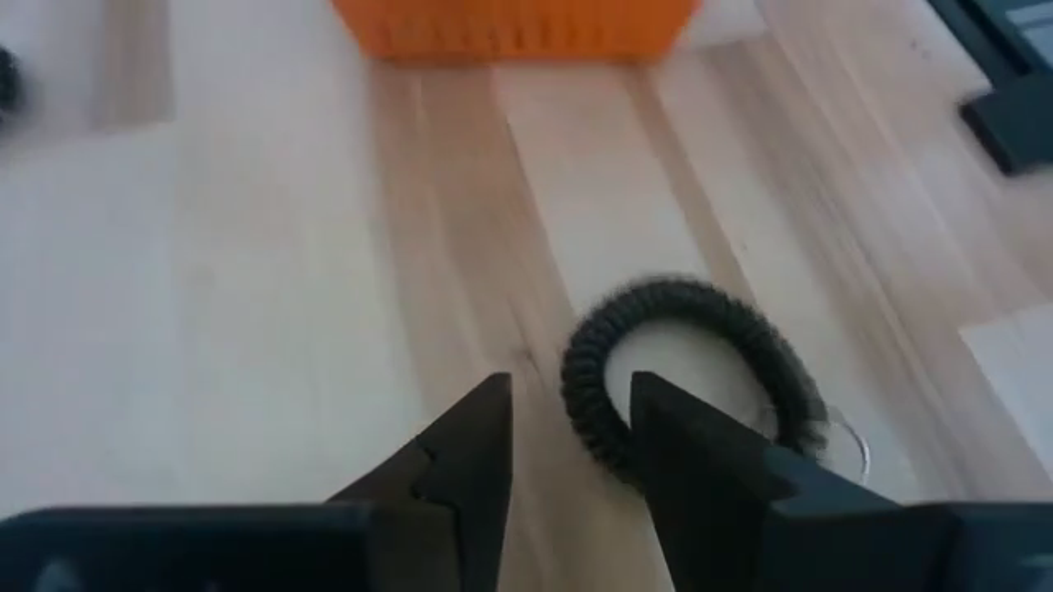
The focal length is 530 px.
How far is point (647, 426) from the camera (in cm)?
9.4
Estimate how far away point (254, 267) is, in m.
0.133
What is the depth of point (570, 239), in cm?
13.7
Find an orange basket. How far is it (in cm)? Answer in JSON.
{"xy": [407, 30], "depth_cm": 14.5}
